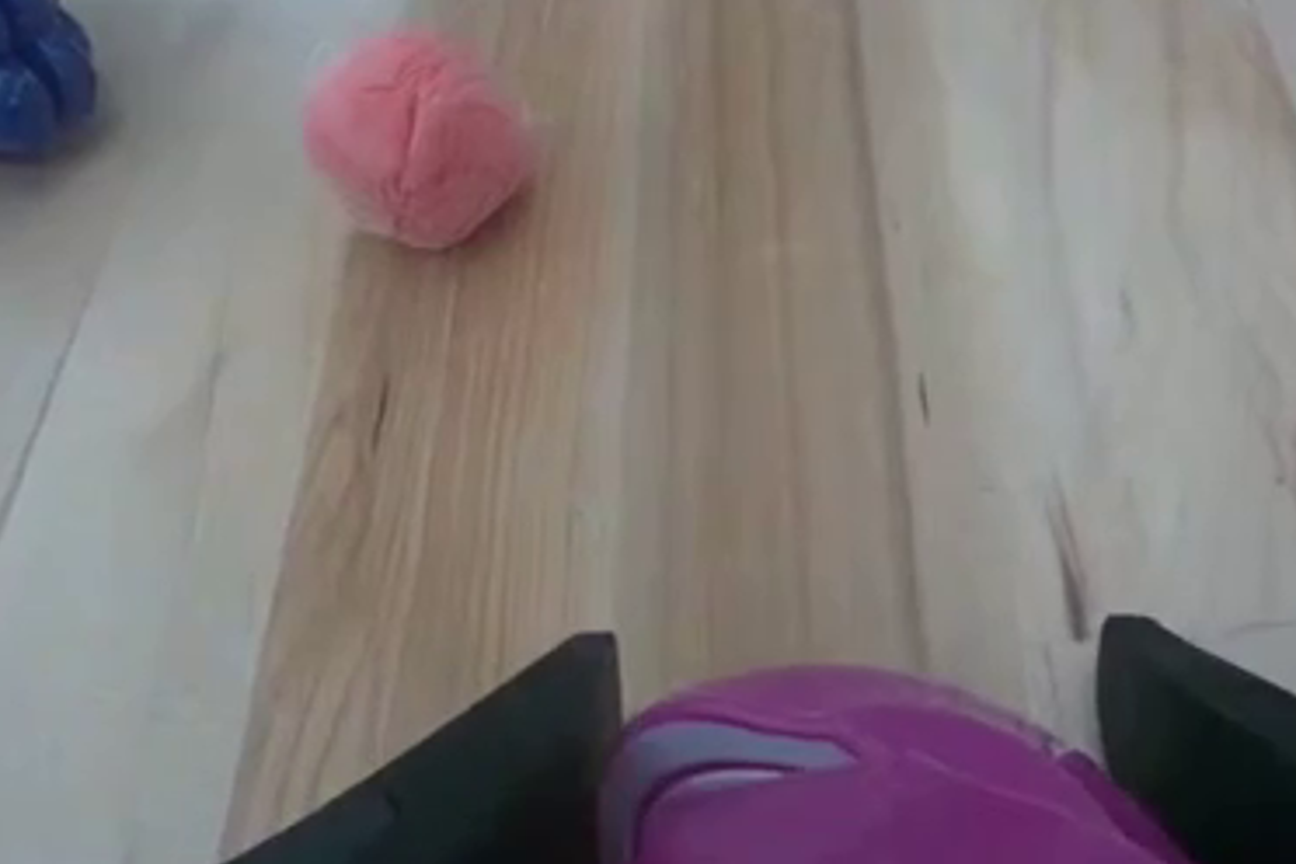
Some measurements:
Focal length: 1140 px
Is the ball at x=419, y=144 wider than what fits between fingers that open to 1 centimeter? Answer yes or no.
Yes
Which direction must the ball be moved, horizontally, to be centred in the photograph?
right
